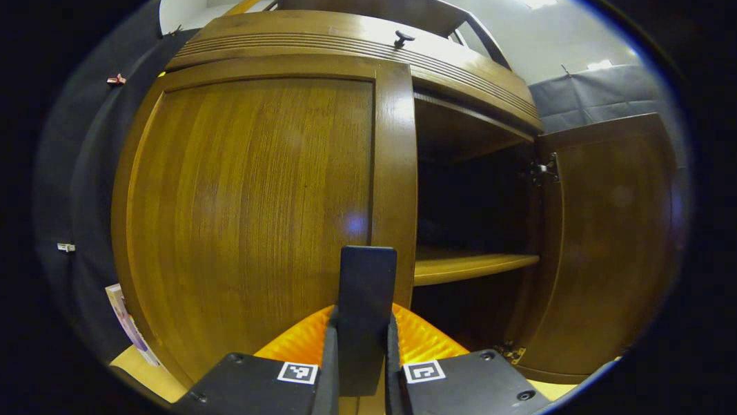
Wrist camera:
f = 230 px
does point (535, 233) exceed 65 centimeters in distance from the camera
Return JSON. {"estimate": false}
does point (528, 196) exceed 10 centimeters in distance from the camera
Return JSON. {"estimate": true}
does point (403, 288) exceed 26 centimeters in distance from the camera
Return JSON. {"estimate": false}
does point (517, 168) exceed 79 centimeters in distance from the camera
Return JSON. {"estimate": false}
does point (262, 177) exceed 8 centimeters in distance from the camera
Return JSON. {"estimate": true}
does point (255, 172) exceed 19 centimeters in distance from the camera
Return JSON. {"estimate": false}
